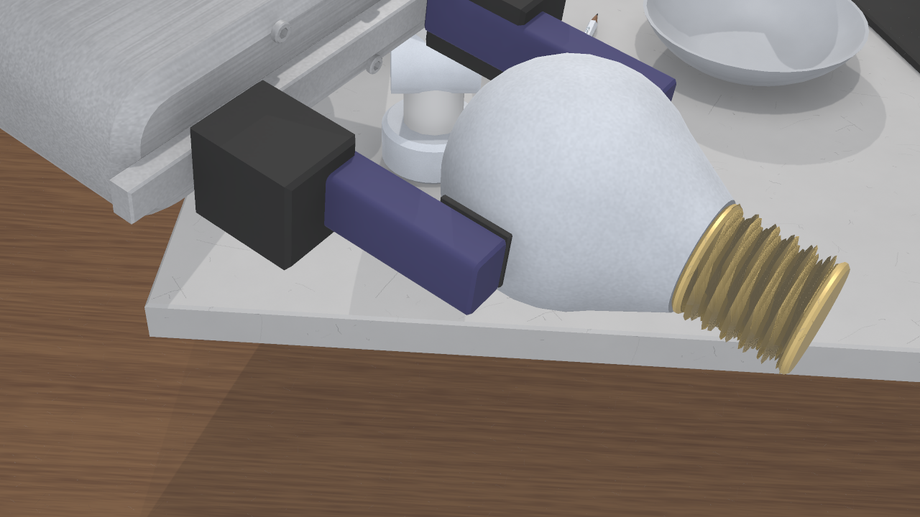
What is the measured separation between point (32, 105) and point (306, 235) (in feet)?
0.204

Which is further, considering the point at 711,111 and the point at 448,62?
the point at 711,111

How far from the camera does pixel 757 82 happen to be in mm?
974

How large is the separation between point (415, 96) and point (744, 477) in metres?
1.062

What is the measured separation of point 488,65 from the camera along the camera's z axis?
0.964ft

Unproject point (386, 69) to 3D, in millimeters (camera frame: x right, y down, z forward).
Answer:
(-61, -157, 1012)

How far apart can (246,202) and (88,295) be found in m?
1.826

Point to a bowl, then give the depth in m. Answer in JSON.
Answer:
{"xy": [760, 36], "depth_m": 1.067}

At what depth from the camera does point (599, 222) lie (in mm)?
231

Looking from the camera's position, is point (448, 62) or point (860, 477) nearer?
point (448, 62)

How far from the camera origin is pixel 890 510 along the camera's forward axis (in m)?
1.695

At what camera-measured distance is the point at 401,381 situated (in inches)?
72.95

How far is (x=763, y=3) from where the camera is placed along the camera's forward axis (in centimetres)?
108.9

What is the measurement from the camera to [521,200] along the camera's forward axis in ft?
0.763

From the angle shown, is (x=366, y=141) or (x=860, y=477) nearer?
(x=366, y=141)

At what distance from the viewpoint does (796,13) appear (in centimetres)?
107.6

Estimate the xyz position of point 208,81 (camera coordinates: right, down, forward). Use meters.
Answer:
(-0.051, -0.036, 0.248)

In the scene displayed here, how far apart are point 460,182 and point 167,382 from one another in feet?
5.461
